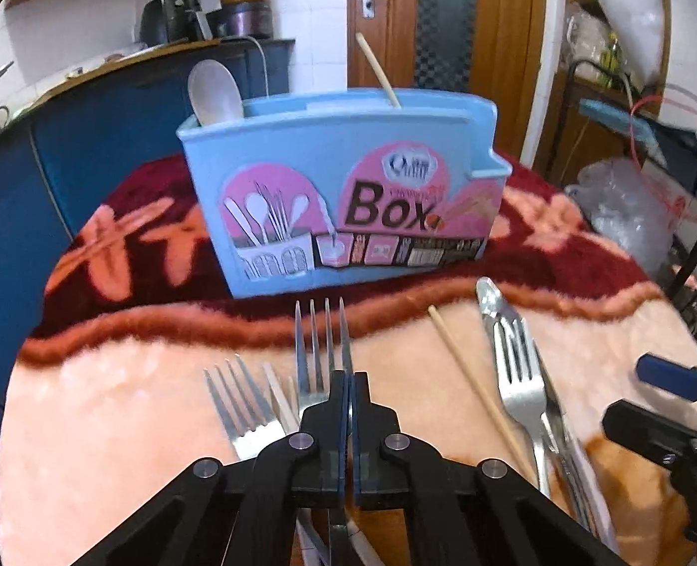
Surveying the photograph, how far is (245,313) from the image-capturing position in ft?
0.563

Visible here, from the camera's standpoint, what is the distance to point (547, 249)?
21.4cm

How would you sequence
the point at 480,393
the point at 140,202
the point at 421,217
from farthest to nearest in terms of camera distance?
the point at 140,202 > the point at 421,217 > the point at 480,393

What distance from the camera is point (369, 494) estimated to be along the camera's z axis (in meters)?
0.060

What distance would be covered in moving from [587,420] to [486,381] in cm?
6.8

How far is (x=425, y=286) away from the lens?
186 millimetres

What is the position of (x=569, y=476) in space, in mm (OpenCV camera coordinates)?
(102, 88, 94)

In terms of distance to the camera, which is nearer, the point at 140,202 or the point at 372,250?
the point at 372,250

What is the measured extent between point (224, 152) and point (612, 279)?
0.299m

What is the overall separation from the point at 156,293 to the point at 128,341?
4.8 centimetres

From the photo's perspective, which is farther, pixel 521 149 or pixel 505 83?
pixel 521 149

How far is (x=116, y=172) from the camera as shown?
0.531 m

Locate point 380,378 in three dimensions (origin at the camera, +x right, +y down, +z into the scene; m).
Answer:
(0.016, 0.046, 0.142)

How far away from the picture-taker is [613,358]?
0.141m

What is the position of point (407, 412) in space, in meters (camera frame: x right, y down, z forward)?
(0.027, 0.059, 0.130)

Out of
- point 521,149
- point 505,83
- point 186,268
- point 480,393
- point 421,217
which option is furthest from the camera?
point 521,149

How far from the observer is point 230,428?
118mm

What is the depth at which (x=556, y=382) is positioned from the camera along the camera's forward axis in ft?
0.444

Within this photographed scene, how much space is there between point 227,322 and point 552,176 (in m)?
0.681

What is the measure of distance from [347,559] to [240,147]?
0.175 m

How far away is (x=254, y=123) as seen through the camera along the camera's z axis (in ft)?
0.382

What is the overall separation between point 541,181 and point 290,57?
4.572 ft

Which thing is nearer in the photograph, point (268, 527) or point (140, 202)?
point (268, 527)
